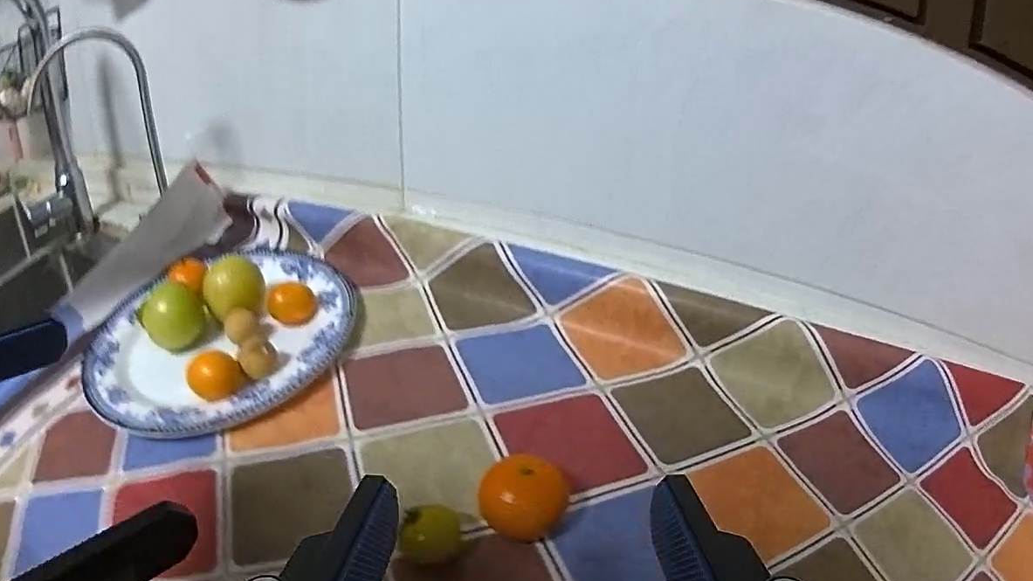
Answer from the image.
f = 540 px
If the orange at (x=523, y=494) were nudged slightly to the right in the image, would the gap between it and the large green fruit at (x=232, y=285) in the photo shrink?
no

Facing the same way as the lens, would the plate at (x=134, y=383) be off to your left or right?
left

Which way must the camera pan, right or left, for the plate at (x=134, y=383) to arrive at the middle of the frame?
left

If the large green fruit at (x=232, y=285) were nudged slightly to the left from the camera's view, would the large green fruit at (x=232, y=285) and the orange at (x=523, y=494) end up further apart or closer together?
further apart

